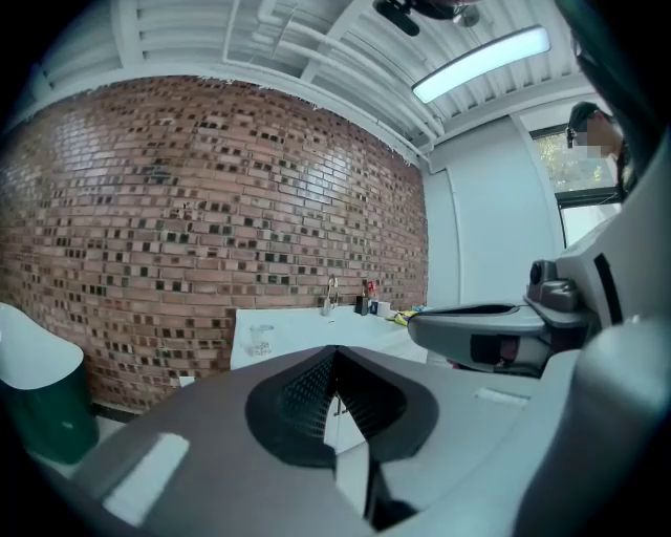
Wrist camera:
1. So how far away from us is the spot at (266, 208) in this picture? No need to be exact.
About 82 cm from the camera.
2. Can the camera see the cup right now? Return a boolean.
true
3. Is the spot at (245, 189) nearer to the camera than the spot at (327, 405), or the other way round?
Closer: the spot at (327, 405)
